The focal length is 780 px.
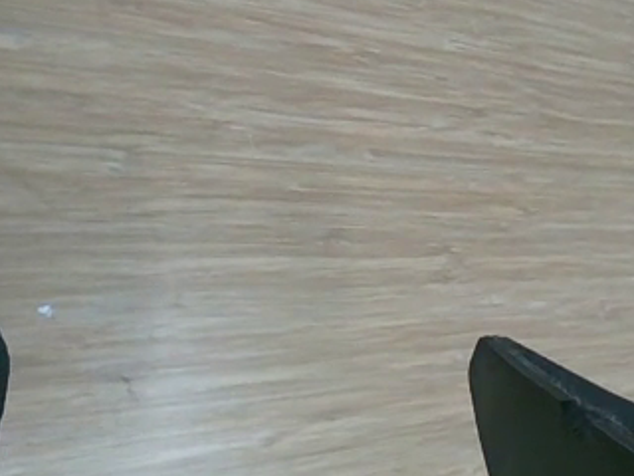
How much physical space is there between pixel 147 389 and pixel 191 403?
0.017m

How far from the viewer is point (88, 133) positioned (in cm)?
24.9

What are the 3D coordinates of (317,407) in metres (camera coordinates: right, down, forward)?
(0.000, 0.064, 0.292)

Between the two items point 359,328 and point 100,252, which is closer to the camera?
point 100,252

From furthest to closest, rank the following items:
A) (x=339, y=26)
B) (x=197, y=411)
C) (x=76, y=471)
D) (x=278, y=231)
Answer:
(x=339, y=26), (x=278, y=231), (x=197, y=411), (x=76, y=471)

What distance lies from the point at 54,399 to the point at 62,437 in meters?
0.012

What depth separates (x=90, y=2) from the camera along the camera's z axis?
253 millimetres

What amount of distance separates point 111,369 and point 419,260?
0.453ft

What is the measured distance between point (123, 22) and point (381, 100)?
0.111 metres

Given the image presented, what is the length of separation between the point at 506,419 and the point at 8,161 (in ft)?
0.559

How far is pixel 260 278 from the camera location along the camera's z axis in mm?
282

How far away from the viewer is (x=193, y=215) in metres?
0.269

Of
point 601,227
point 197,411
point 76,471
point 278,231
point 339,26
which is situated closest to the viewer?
point 76,471

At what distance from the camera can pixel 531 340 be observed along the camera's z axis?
0.363 metres

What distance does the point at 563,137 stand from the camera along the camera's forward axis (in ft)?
1.268

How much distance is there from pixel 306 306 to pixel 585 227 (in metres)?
0.170

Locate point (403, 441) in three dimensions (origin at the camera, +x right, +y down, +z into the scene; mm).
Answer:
(34, 82, 314)

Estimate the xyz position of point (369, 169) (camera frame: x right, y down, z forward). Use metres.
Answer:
(0.020, -0.027, 0.316)

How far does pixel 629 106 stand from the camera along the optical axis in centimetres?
41.9

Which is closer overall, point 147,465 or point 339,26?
point 147,465

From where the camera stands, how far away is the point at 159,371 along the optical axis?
25.6 cm

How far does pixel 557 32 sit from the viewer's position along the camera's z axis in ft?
1.278
